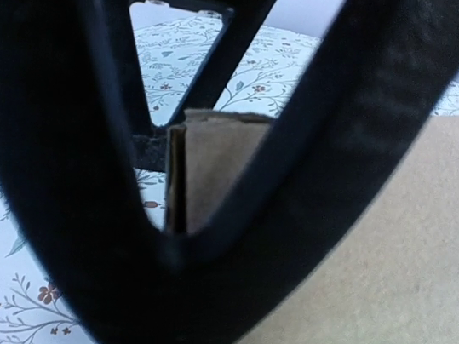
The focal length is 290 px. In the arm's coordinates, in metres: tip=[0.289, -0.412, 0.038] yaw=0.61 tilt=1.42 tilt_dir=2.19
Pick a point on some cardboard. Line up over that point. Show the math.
Cardboard: at (394, 288)
Going straight down, the gripper lands at: (203, 326)
Gap right in the picture ~ 0.050 m
Gap up in the picture ~ -0.021 m (measured in the arm's xy plane; from this camera angle, the point appears above the landing spot)
Picture right, in the arm's axes = (cos(yaw), sin(yaw)) = (cos(0.61), sin(0.61)) = (0.820, 0.573)
Picture up, in the arm's axes = (-sin(yaw), cos(yaw)) = (-0.573, 0.820)
Move = gap right * picture right + gap up * picture up = 0.050 * (0.820, 0.573) + (-0.021) * (-0.573, 0.820) = (0.053, 0.011) m
Target = tip + move = (0.289, -0.412) + (0.053, 0.011) = (0.342, -0.401) m
Length of the move = sqrt(0.053**2 + 0.011**2) = 0.054 m
Lined up before moving (within 0.02 m)? 0.054 >= 0.02, so no
